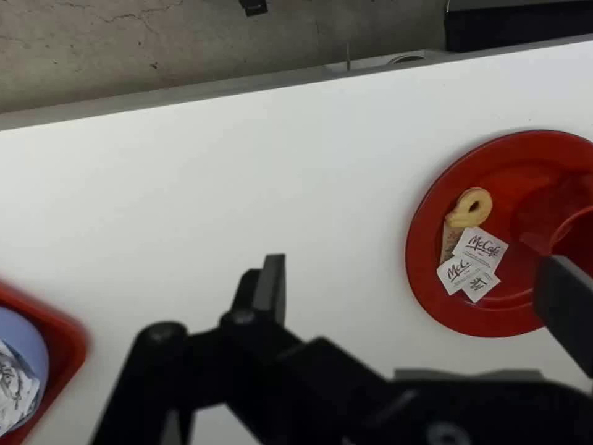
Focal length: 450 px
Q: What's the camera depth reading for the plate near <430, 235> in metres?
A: 0.502
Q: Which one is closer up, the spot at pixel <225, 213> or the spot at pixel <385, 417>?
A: spot at pixel <385, 417>
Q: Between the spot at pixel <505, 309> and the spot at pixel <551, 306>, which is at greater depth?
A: spot at pixel <505, 309>
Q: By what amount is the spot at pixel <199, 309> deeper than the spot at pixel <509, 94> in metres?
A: 0.086
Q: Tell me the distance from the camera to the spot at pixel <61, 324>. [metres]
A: 0.526
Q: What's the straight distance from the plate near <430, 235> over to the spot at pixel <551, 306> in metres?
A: 0.363
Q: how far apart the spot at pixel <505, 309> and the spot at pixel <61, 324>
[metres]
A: 0.527
